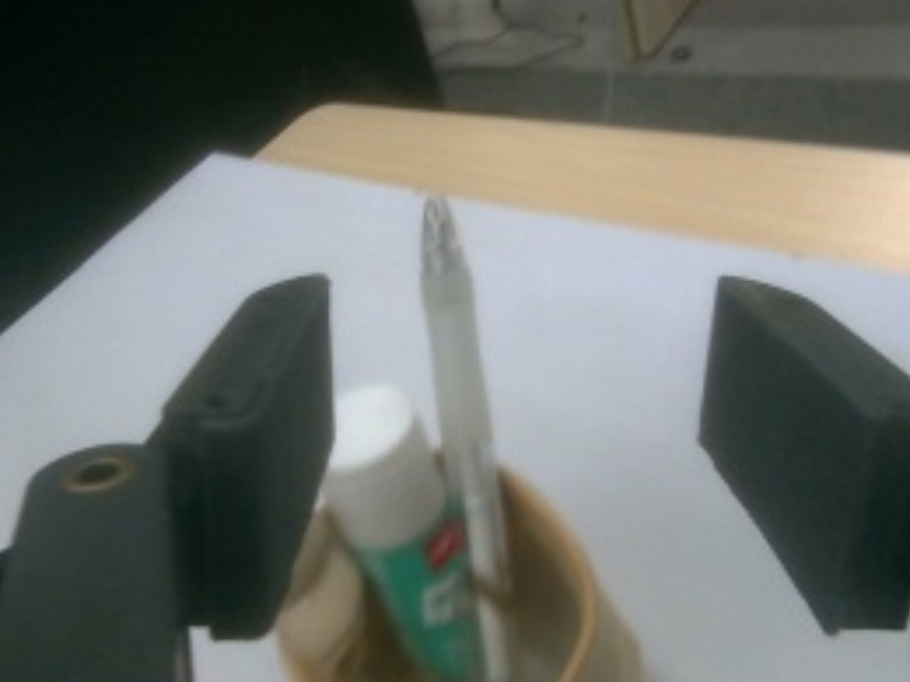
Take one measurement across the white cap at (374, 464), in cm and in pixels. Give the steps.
Actual size ≈ 3.4 cm
Edges: (346, 392), (404, 538)
Apparent size = √((404 - 346)² + (538 - 392)²) = 157 px
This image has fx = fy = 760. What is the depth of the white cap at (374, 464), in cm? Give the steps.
Distance from the camera = focal length × actual size / apparent size = 760 × 3.4 / 157 = 16.5 cm
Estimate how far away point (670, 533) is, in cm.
23.7
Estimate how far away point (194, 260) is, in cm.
44.2
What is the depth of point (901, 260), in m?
0.307
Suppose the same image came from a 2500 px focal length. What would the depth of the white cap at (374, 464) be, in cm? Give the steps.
Distance from the camera = focal length × actual size / apparent size = 2500 × 3.4 / 157 = 54.1 cm
